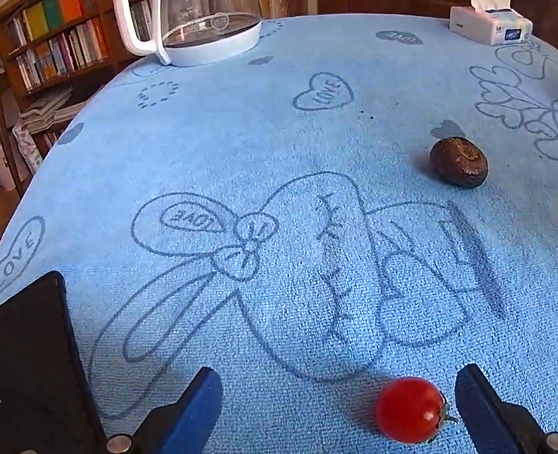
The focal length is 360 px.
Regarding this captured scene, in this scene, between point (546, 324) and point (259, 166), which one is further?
point (259, 166)

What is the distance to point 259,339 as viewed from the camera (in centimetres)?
15.7

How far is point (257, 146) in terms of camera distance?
27.4 centimetres

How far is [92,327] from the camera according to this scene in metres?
0.172

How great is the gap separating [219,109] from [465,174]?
0.226m

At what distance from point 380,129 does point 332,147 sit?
49 mm

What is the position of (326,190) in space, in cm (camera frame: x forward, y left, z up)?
(22.8, -3.0, 2.4)

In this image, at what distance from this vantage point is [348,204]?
0.216 meters

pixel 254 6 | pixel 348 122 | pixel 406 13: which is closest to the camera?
pixel 348 122

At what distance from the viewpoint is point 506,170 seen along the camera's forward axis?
22.7cm

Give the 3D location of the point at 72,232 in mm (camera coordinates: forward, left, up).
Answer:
(229, 151, 1)

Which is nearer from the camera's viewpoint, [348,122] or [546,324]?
[546,324]

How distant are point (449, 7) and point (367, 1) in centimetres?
33.2

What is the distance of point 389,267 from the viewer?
0.176 meters

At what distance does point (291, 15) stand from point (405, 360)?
1.334 meters

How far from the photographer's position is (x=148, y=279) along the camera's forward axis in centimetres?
19.1

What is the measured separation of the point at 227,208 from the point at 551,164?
0.843 feet

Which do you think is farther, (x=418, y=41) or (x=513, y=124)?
(x=418, y=41)

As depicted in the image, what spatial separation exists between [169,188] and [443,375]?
211 mm

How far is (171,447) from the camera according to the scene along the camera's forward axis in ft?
0.239

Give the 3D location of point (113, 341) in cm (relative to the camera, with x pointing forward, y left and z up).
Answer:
(16.5, 8.8, -5.5)

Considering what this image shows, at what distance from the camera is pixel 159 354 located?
158 millimetres

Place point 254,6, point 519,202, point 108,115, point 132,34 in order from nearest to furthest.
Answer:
point 519,202
point 108,115
point 132,34
point 254,6
